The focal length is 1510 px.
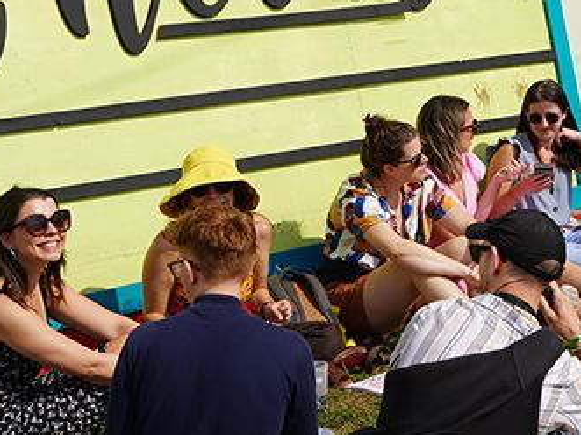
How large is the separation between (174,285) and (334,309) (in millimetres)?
978

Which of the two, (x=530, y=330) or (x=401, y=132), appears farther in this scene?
(x=401, y=132)

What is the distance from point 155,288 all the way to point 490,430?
2.11 m

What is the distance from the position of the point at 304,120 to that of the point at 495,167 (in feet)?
2.98

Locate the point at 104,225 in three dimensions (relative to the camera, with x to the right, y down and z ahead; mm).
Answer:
(-750, 30, 6200)

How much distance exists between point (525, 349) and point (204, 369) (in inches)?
32.7

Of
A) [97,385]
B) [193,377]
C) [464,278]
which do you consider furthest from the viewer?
[464,278]

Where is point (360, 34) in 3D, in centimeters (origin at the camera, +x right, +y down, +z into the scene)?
(34, -88, 720)

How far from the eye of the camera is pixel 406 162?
621 centimetres

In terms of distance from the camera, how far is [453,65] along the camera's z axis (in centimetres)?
758

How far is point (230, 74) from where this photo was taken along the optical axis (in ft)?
21.9

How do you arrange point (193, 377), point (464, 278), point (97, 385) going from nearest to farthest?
point (193, 377) < point (97, 385) < point (464, 278)

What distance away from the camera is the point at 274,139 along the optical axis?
22.4 feet

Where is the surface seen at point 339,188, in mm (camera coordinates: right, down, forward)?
(223, -131, 6846)

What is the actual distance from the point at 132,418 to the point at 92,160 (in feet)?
7.68

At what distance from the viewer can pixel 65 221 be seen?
4974 mm

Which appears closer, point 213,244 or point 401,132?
point 213,244

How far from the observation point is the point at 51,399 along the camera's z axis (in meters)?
5.02

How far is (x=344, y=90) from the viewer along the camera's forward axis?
7110 millimetres

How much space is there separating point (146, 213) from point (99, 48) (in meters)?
0.71

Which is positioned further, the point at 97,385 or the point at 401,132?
the point at 401,132

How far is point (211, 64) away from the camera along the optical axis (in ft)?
21.7

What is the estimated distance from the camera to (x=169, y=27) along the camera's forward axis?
6463 millimetres
